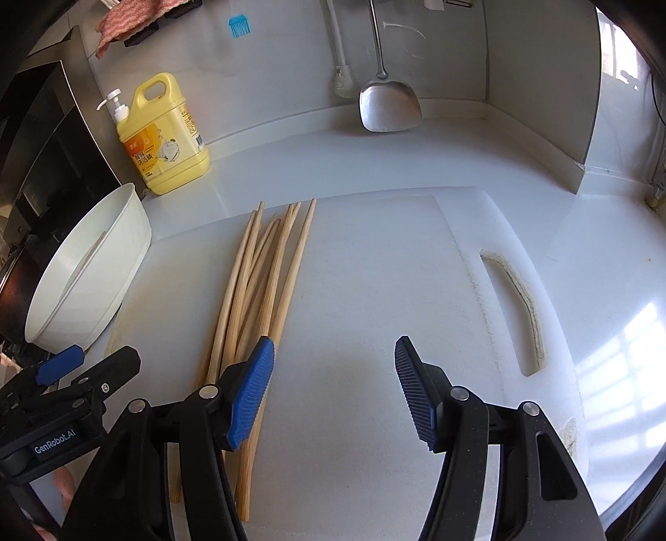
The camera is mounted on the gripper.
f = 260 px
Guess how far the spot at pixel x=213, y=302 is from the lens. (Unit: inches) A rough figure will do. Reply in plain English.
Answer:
The camera sees the spot at pixel x=213, y=302 at a depth of 7in.
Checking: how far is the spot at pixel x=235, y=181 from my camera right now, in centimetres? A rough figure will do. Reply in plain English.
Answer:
From where the picture was taken, the spot at pixel x=235, y=181 is about 33cm away.
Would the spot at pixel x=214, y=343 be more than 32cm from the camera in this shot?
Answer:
nope
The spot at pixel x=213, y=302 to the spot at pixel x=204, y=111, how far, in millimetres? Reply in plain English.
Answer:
The distance separating the spot at pixel x=213, y=302 and the spot at pixel x=204, y=111 is roughly 399mm.
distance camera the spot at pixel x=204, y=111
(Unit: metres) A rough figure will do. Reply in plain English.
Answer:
In this image, the depth of the spot at pixel x=204, y=111 is roughly 0.35m.
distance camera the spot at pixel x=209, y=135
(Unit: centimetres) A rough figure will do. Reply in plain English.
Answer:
The depth of the spot at pixel x=209, y=135 is 39cm.
